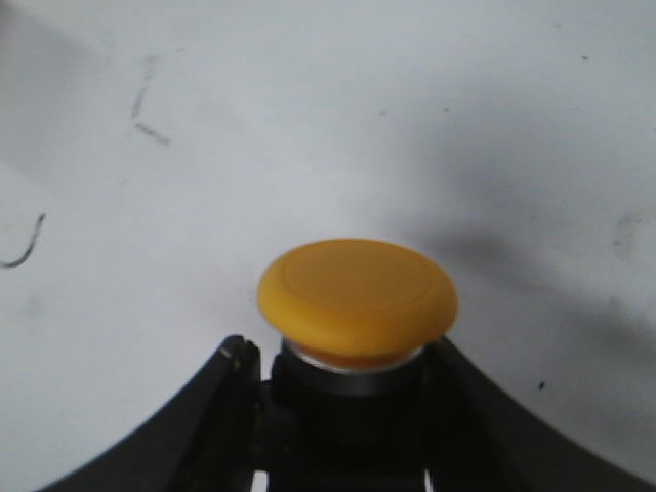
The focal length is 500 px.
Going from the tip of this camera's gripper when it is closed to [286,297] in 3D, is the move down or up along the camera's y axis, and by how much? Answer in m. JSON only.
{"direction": "up", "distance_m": 0.020}

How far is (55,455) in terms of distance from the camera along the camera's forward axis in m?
0.241

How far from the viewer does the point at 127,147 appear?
20.8cm

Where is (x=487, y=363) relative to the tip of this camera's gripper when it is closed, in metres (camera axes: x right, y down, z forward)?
(0.056, 0.015, 0.067)

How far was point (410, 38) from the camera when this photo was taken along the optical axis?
0.174 m

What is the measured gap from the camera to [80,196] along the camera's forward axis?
8.57 inches

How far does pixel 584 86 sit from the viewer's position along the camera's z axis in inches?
6.41

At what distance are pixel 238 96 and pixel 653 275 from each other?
0.515 feet

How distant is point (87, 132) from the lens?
0.697ft

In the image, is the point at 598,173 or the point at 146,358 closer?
the point at 598,173

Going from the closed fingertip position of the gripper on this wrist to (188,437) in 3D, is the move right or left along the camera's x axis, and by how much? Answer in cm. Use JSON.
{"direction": "left", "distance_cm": 2.3}

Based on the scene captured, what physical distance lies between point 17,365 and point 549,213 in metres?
0.241

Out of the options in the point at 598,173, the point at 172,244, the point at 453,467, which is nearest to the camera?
the point at 453,467

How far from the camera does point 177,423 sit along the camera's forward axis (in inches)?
3.04

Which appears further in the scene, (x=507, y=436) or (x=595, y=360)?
(x=595, y=360)

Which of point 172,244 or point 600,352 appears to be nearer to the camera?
point 600,352

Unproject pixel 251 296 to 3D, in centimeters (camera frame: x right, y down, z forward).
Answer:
(-3.0, 2.5, 20.4)

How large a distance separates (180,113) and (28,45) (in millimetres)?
76

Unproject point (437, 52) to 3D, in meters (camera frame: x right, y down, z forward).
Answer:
(0.038, -0.062, 0.173)

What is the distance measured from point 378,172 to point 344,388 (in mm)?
105

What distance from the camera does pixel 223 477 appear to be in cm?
6.5

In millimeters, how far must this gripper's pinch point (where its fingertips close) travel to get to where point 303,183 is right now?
91

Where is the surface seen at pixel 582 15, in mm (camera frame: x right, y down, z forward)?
(81, -69, 160)

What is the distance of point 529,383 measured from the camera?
0.593 ft

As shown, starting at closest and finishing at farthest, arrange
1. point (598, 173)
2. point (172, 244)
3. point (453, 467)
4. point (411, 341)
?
point (453, 467) < point (411, 341) < point (598, 173) < point (172, 244)

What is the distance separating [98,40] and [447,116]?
0.142 m
